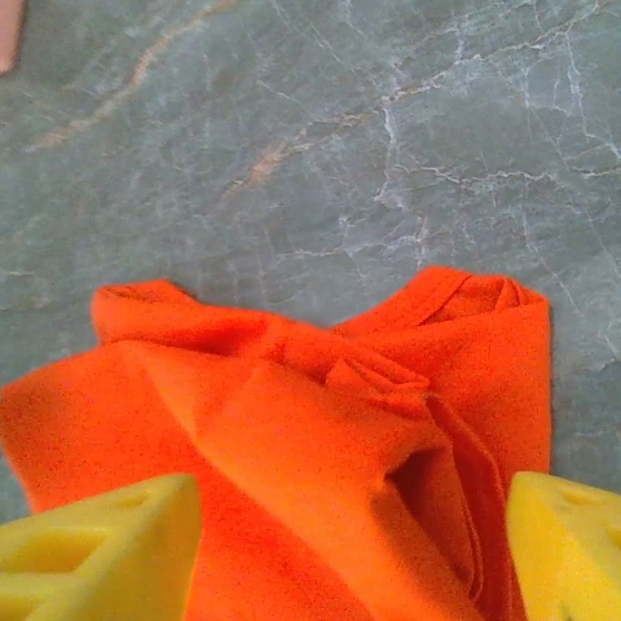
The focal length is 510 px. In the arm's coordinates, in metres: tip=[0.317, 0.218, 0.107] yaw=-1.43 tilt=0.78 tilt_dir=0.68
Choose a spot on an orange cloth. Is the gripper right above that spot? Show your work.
Orange cloth: at (353, 452)
Where the gripper would land: (432, 469)
Offset right in the picture ≈ -0.013 m
Offset up in the picture ≈ 0.006 m
Picture right, in the arm's axes = (cos(yaw), sin(yaw)) = (cos(-1.43), sin(-1.43)) = (0.140, -0.990)
Picture up, in the arm's axes = (-sin(yaw), cos(yaw)) = (0.990, 0.140)
Move = offset right · picture right + offset up · picture up = -0.013 · (0.140, -0.990) + 0.006 · (0.990, 0.140) = (0.004, 0.014) m
Target = tip + move = (0.317, 0.218) + (0.004, 0.014) = (0.321, 0.232) m
Distance to move = √(0.004² + 0.014²) = 0.015 m
Lined up (within 0.02 m)? 0.015 < 0.02, so yes
